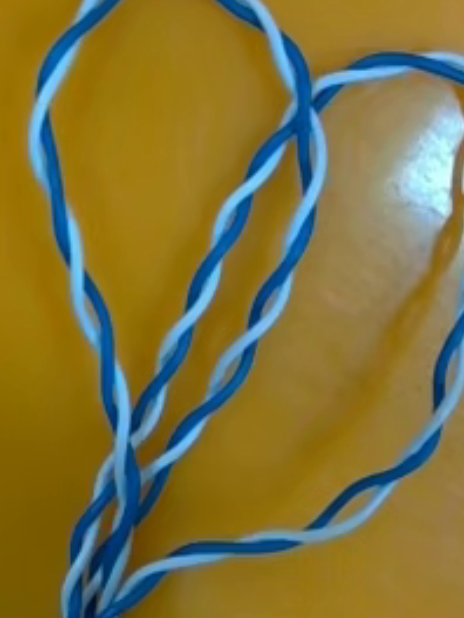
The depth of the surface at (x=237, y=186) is 9.1 cm.
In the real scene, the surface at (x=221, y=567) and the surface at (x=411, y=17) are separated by 6.0 cm, point to point.
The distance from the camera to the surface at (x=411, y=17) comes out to 9.0 cm.
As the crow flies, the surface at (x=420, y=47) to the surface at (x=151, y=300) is 3.6 cm.
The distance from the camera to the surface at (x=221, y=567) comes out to 10.3 cm.
